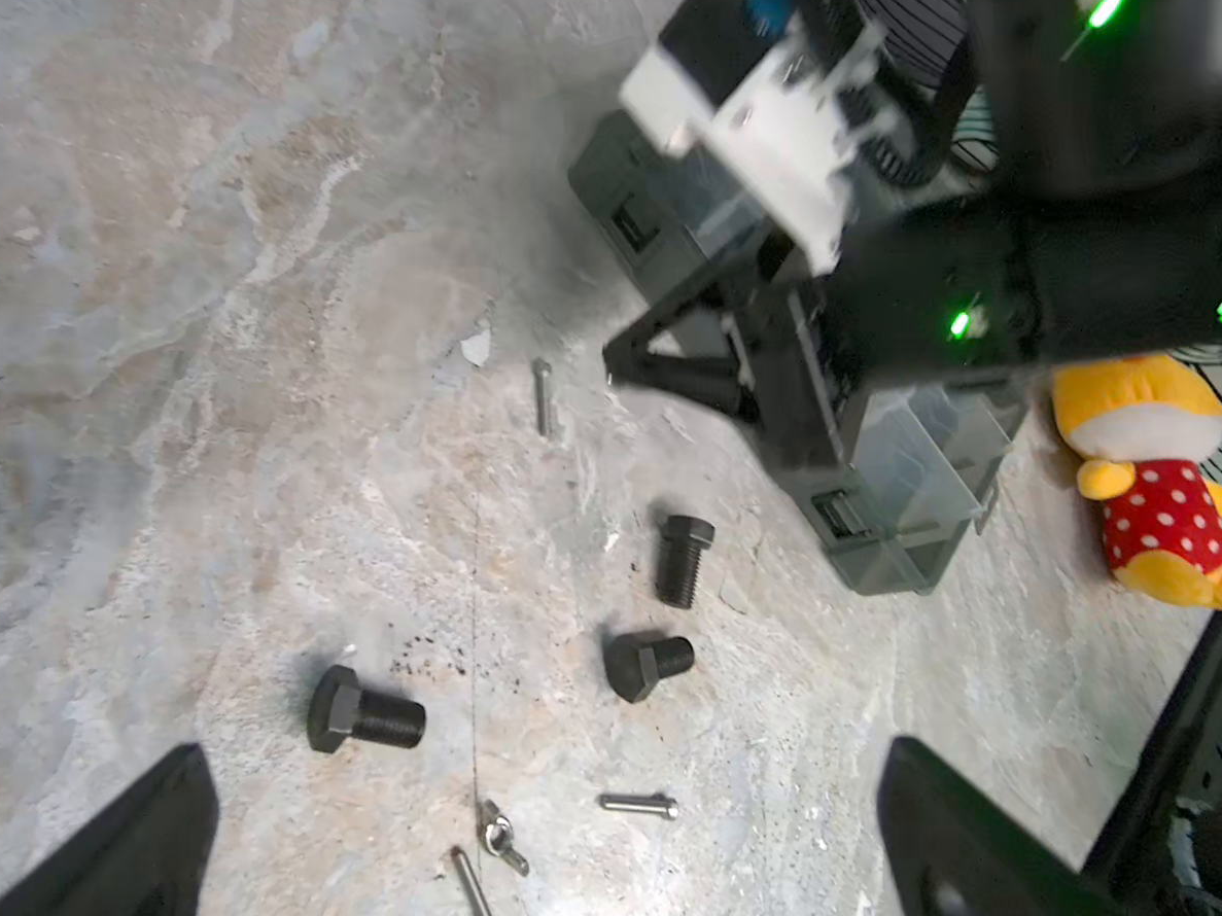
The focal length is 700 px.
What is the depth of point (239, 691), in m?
0.251
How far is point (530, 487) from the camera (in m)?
0.334
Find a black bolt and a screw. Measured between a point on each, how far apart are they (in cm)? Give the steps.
Black bolt: at (347, 709), depth ≈ 24.5 cm
Screw: at (641, 658), depth ≈ 29.9 cm
Gap in the image plane ≈ 11.1 cm
Depth gap = 29.9 − 24.5 = 5.4 cm
Straight-line distance = √(gap in the image plane² + depth gap²) = √(11.1² + 5.4²) = 12.3 cm
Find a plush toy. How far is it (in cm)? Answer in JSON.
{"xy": [1143, 422], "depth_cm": 50.8}
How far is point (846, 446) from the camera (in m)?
0.230
